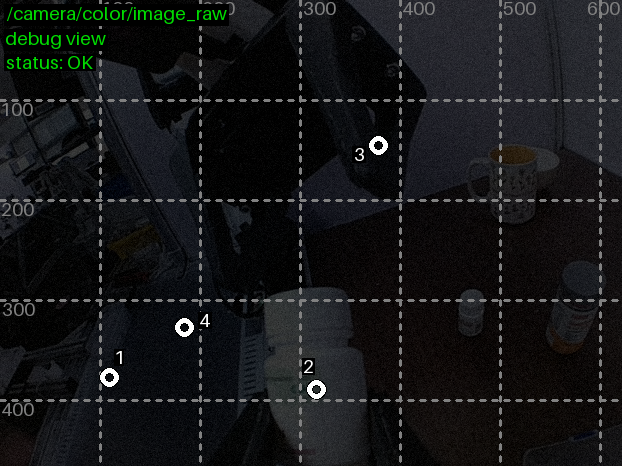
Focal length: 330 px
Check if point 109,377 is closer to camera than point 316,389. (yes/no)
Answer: No.
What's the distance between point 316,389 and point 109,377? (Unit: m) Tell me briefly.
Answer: Close to 0.612 m.
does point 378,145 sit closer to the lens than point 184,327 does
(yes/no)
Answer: Yes.
